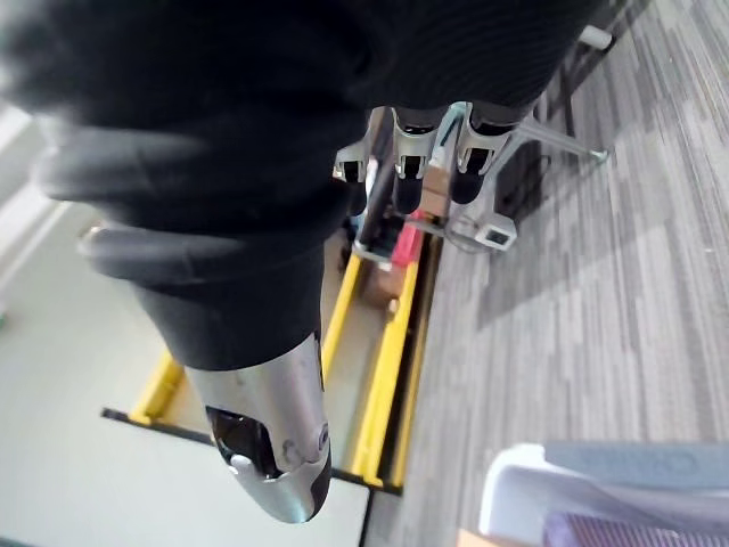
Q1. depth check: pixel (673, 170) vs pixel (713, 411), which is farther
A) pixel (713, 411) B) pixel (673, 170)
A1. B) pixel (673, 170)

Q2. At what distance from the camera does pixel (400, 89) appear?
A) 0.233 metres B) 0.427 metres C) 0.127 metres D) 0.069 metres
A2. D) 0.069 metres

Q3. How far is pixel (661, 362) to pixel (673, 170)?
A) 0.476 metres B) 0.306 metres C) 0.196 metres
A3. A) 0.476 metres

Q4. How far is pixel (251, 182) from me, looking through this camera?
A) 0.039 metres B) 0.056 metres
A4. B) 0.056 metres

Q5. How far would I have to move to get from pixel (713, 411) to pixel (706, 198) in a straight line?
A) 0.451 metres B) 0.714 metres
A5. A) 0.451 metres

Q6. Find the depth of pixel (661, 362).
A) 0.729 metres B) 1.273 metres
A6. A) 0.729 metres

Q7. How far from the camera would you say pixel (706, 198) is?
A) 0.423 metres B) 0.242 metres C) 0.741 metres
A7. C) 0.741 metres

